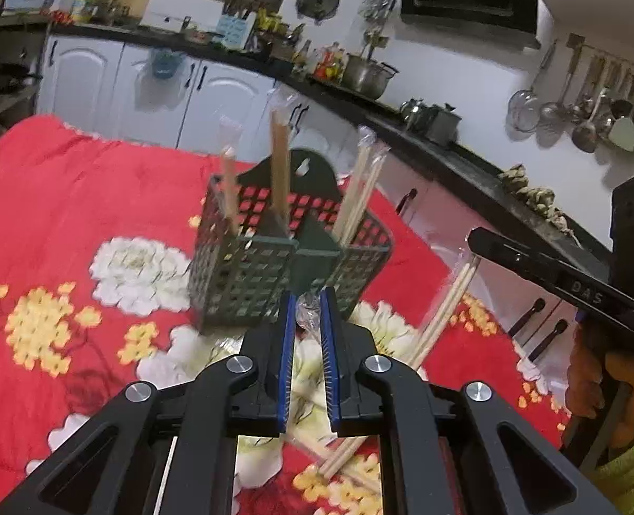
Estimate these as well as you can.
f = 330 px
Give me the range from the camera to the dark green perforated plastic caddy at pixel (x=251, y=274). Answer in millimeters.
260
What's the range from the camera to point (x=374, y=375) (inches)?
3.0
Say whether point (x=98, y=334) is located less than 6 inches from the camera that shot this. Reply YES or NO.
NO
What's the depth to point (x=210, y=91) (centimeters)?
142.6
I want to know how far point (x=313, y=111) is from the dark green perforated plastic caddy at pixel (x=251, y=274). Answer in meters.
1.086
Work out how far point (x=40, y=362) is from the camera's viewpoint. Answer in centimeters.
16.9
